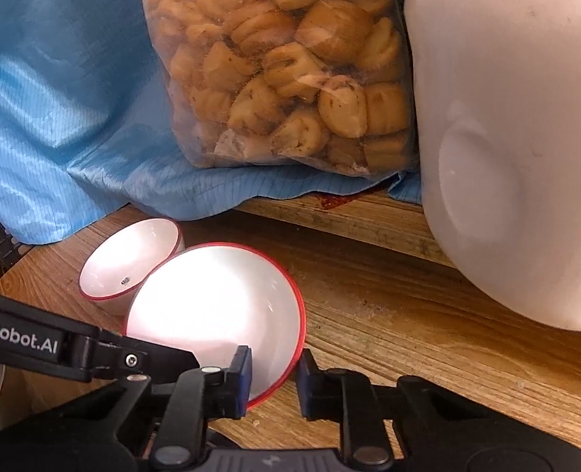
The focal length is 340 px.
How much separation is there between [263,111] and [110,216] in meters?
0.305

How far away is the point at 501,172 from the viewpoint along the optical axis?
0.071 meters

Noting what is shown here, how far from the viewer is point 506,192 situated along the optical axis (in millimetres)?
72

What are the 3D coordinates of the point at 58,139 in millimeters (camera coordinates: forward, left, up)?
(330, 276, 126)

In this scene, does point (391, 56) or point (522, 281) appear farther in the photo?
point (391, 56)

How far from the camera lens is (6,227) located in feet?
1.065

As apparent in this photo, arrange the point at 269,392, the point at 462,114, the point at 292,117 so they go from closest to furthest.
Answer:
the point at 462,114 < the point at 269,392 < the point at 292,117

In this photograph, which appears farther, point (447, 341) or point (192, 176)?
point (192, 176)

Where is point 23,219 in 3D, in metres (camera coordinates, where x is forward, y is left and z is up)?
(0.331, 0.334, 0.032)

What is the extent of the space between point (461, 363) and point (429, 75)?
0.131m

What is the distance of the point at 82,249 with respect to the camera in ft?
1.069

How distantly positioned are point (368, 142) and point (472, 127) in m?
0.070

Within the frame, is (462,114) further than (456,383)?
No

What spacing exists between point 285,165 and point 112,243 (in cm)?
16.5

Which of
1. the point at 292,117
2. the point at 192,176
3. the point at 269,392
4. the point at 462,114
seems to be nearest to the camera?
the point at 462,114

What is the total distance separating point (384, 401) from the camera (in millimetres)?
82

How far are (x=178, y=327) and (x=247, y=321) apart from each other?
0.035m

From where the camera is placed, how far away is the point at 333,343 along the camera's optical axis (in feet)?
0.568

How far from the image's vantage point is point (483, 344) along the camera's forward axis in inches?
5.85

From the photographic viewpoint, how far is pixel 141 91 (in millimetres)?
314

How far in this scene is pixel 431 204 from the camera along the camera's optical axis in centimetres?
11.1

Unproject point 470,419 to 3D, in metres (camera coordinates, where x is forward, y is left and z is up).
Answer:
(0.059, -0.041, -0.039)

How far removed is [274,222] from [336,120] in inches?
5.75
